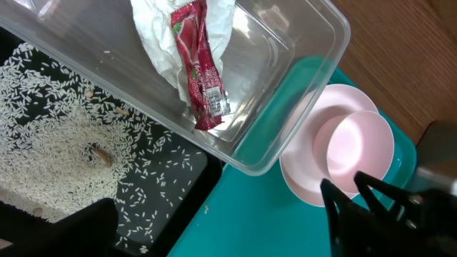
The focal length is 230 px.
[INFO] jaw tip to the white napkin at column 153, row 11 distance: 0.22 m
